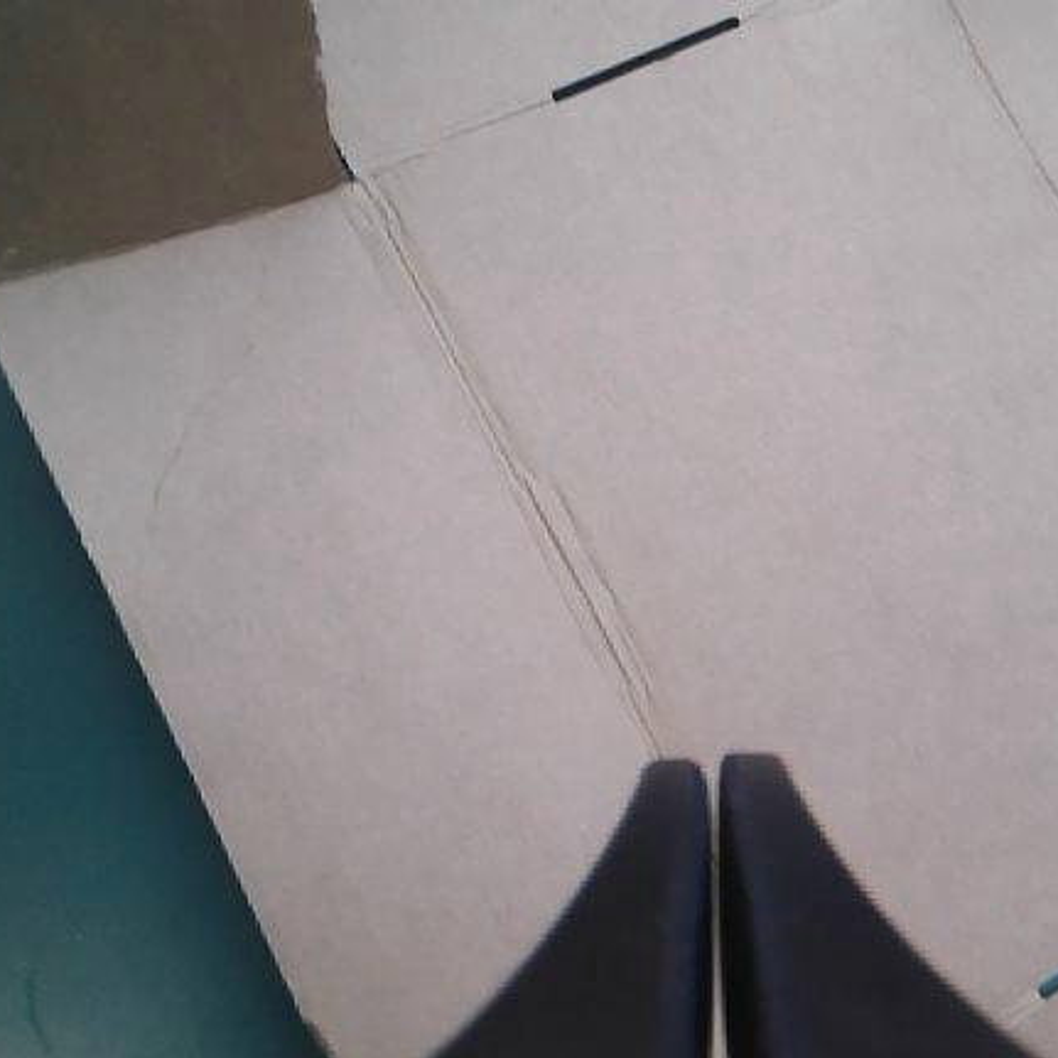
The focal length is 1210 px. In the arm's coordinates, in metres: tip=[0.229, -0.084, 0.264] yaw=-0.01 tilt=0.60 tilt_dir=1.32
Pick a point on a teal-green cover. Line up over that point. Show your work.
Teal-green cover: pixel (116, 1032)
Spot straight below the gripper: (593, 817)
Gap right in the picture ≈ -0.113 m
Gap up in the picture ≈ -0.046 m
Picture right, in the arm's axes = (cos(yaw), sin(yaw)) = (cos(-0.01), sin(-0.01)) = (1.000, -0.010)
Picture up, in the arm's axes = (-sin(yaw), cos(yaw)) = (0.010, 1.000)
Move = gap right × picture right + gap up × picture up = -0.113 × (1.000, -0.010) + (-0.046) × (0.010, 1.000) = (-0.113, -0.045) m
Goal = tip + move = (0.229, -0.084) + (-0.113, -0.045) = (0.116, -0.129) m
Length of the move = √((-0.113)² + (-0.045)²) = 0.122 m
Already lined up (within 0.02 m)? 0.122 ≥ 0.02, so no
